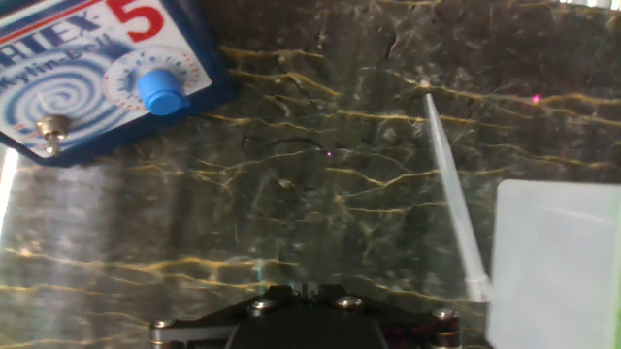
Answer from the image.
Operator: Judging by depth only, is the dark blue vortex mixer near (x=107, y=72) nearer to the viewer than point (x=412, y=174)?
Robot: Yes.
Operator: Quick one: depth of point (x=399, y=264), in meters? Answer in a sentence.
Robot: Point (x=399, y=264) sits 0.303 meters from the camera.
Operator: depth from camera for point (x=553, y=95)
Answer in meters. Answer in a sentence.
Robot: The distance between the lens and point (x=553, y=95) is 0.307 meters.
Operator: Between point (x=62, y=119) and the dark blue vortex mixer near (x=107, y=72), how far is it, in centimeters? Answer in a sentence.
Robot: A straight line from the dark blue vortex mixer near (x=107, y=72) to point (x=62, y=119) would be 4.2 centimeters long.
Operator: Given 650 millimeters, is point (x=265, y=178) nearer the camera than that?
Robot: Yes.
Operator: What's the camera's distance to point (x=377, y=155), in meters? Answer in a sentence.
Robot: Point (x=377, y=155) sits 0.299 meters from the camera.
